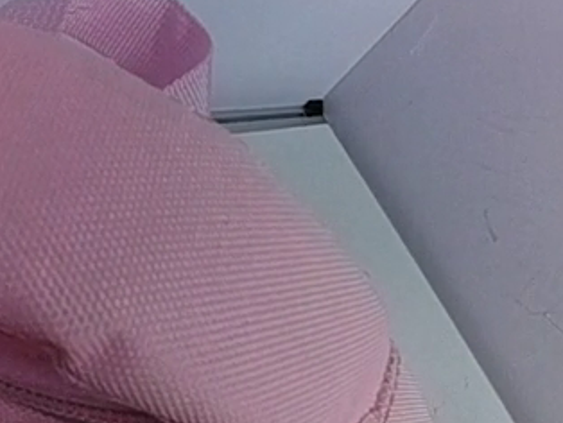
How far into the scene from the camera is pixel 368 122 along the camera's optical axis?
0.89 m

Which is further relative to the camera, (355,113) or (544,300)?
(355,113)

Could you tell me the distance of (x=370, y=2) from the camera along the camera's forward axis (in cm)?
73.8

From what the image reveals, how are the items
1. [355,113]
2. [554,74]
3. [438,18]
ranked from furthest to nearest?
[355,113] → [438,18] → [554,74]

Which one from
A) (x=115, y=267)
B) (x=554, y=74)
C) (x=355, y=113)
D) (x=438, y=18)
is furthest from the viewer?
(x=355, y=113)

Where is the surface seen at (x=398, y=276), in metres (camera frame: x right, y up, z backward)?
(0.154, -0.087, -0.793)

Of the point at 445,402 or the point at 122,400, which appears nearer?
the point at 122,400

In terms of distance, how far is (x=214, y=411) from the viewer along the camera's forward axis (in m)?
0.07

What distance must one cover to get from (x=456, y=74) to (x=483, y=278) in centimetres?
28.0

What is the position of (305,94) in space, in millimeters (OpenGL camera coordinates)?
(35, 171, -880)

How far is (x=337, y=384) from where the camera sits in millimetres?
83

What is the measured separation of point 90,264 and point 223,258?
0.02 m

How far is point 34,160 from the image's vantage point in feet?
0.21

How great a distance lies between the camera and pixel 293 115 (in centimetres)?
88.8

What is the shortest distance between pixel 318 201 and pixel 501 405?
37.6cm

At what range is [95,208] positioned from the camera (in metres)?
0.07

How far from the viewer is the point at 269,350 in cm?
7.4

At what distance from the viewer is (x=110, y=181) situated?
0.07 m

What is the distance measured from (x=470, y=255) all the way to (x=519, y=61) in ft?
0.88

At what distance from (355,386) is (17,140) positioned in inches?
2.25

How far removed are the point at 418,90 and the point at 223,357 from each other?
0.80 meters

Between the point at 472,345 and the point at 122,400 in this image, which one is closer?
the point at 122,400

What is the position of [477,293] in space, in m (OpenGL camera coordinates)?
(0.270, -0.115, -0.812)
